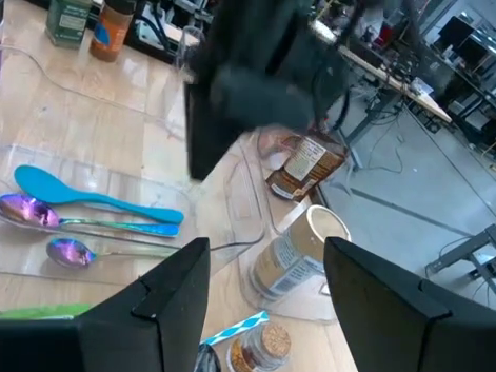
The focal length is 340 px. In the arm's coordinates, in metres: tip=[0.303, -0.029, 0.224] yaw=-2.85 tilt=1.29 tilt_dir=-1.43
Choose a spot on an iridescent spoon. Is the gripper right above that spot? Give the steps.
Iridescent spoon: at (19, 206)
Where the gripper would land: below the picture
Offset right in the picture ≈ -0.126 m
Offset up in the picture ≈ 0.156 m
Picture right, in the arm's axes = (cos(yaw), sin(yaw)) = (cos(-2.85), sin(-2.85)) = (-0.958, -0.287)
Picture up, in the arm's axes = (-sin(yaw), cos(yaw)) = (0.287, -0.958)
Move = offset right * picture right + offset up * picture up = -0.126 * (-0.958, -0.287) + 0.156 * (0.287, -0.958) = (0.165, -0.113) m
Goal = tip + move = (0.303, -0.029) + (0.165, -0.113) = (0.468, -0.142) m
Length of the move = sqrt(0.165^2 + (-0.113)^2) = 0.200 m
Lined up (within 0.02 m)? 0.200 >= 0.02, so no
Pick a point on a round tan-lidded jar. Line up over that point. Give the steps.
Round tan-lidded jar: at (289, 261)
Where the gripper would land: below the picture
Offset right in the picture ≈ 0.135 m
Offset up in the picture ≈ 0.159 m
Picture right, in the arm's axes = (cos(yaw), sin(yaw)) = (cos(-2.85), sin(-2.85)) = (-0.958, -0.287)
Picture up, in the arm's axes = (-sin(yaw), cos(yaw)) = (0.287, -0.958)
Move = offset right * picture right + offset up * picture up = 0.135 * (-0.958, -0.287) + 0.159 * (0.287, -0.958) = (-0.084, -0.191) m
Goal = tip + move = (0.303, -0.029) + (-0.084, -0.191) = (0.219, -0.220) m
Length of the move = sqrt((-0.084)^2 + (-0.191)^2) = 0.209 m
Already lined up (within 0.02 m)? 0.209 >= 0.02, so no
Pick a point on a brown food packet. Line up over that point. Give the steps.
Brown food packet: at (317, 158)
Where the gripper would land: below the picture
Offset right in the picture ≈ 0.192 m
Offset up in the picture ≈ 0.350 m
Picture right, in the arm's axes = (cos(yaw), sin(yaw)) = (cos(-2.85), sin(-2.85)) = (-0.958, -0.287)
Picture up, in the arm's axes = (-sin(yaw), cos(yaw)) = (0.287, -0.958)
Move = offset right * picture right + offset up * picture up = 0.192 * (-0.958, -0.287) + 0.350 * (0.287, -0.958) = (-0.083, -0.390) m
Goal = tip + move = (0.303, -0.029) + (-0.083, -0.390) = (0.220, -0.419) m
Length of the move = sqrt((-0.083)^2 + (-0.390)^2) = 0.399 m
Already lined up (within 0.02 m)? 0.399 >= 0.02, so no
